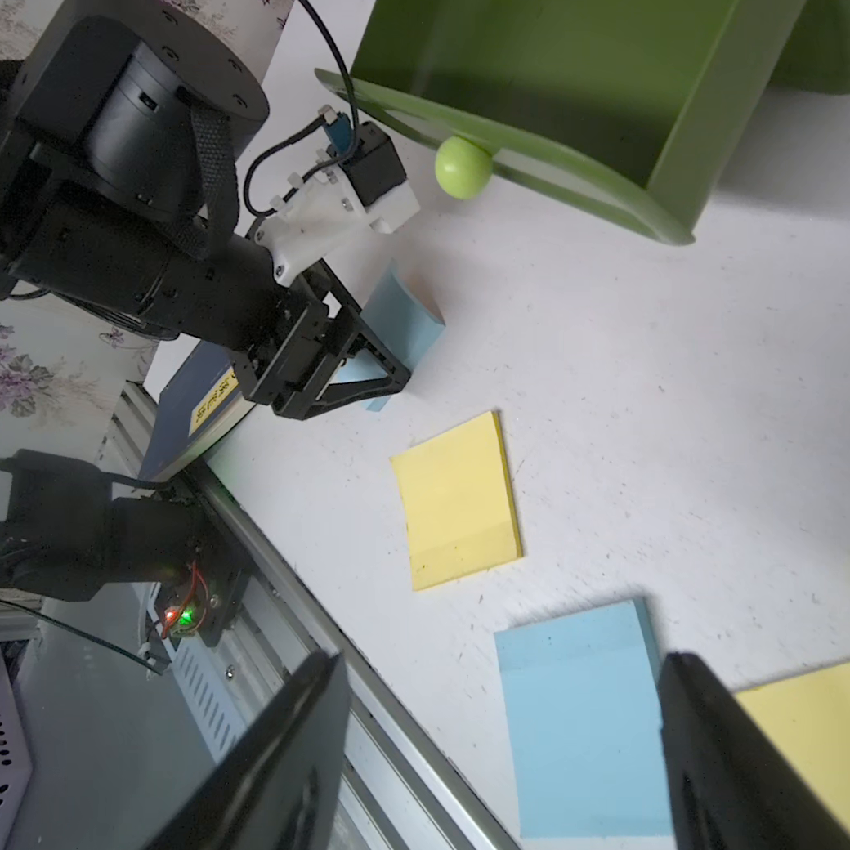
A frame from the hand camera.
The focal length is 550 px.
**Quick one: is the light blue sticky note at column 580, row 666 right or left of the gripper in the frame?**
Right

**Measured directly from the gripper's fingertips, is the yellow sticky note at column 455, row 492 more than 100 millimetres away?**
Yes

**In image coordinates, must the yellow sticky note at column 455, row 492 move up or down to reach the light blue sticky note at column 580, row 666?**
Down

